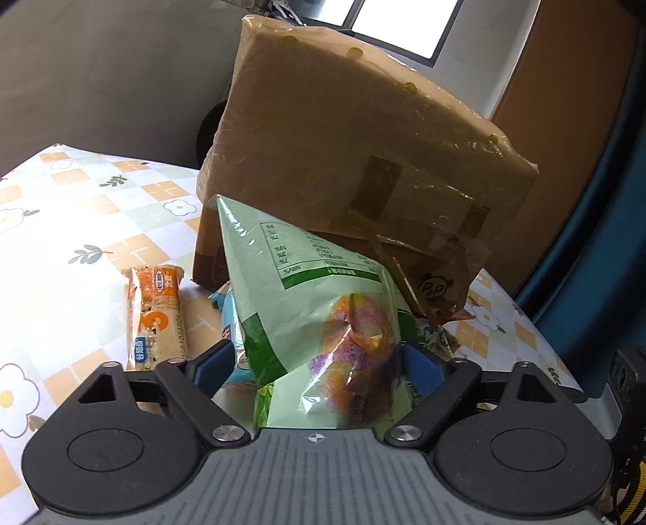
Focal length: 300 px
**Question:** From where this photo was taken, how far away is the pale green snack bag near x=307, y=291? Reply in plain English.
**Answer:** Seen from the camera, the pale green snack bag near x=307, y=291 lies at a depth of 0.111 m.

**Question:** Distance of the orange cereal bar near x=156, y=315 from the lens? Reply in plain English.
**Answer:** The depth of the orange cereal bar near x=156, y=315 is 0.160 m.

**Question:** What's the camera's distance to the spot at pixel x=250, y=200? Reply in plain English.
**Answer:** Judging by eye, the spot at pixel x=250, y=200 is 0.186 m from the camera.

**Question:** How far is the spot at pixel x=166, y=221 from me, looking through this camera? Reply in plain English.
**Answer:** The spot at pixel x=166, y=221 sits 0.282 m from the camera.

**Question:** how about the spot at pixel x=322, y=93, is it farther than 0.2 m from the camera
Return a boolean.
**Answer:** false

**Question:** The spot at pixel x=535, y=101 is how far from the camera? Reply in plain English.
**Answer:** Judging by eye, the spot at pixel x=535, y=101 is 0.492 m from the camera.

